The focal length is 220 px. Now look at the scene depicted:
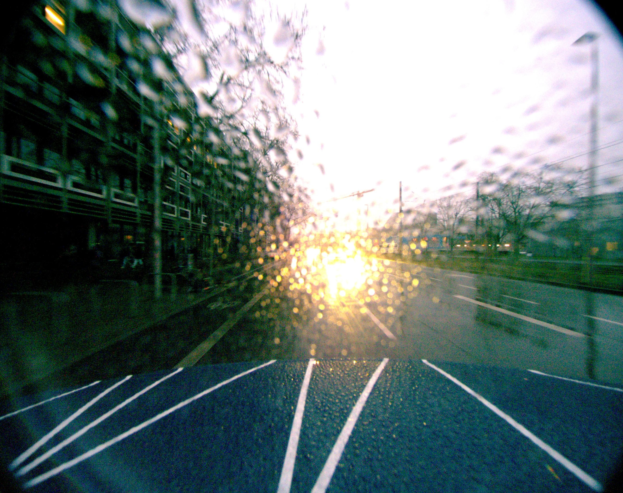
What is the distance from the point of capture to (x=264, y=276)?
1366 centimetres

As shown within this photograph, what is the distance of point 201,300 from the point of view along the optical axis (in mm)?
7365

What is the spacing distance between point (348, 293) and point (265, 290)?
3.47 m

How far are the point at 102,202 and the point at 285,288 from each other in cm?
1478

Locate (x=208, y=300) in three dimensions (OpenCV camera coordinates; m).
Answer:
(-3.57, 1.78, 7.53)

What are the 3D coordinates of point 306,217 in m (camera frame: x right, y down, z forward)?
(-1.47, -7.37, 50.55)

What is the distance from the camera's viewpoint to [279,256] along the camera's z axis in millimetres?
32514

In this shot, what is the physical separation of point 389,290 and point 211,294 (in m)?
6.74

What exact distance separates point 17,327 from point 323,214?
50497mm

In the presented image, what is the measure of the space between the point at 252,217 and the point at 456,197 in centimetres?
5207

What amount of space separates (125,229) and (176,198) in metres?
6.85

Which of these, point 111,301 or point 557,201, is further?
point 557,201

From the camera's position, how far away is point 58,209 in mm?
11349

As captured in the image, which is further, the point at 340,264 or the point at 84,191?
the point at 340,264

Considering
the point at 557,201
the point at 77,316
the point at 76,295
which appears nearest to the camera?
the point at 77,316

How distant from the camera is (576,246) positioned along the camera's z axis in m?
29.2

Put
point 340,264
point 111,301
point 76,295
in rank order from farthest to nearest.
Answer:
1. point 340,264
2. point 76,295
3. point 111,301

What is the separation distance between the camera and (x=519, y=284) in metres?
9.09

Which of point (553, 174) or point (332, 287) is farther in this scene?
point (553, 174)

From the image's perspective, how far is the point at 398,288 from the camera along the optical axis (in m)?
8.90

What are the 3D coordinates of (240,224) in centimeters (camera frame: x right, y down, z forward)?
(-1431, -476, 4368)

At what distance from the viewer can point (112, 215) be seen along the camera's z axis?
564 inches

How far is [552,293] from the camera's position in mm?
7570
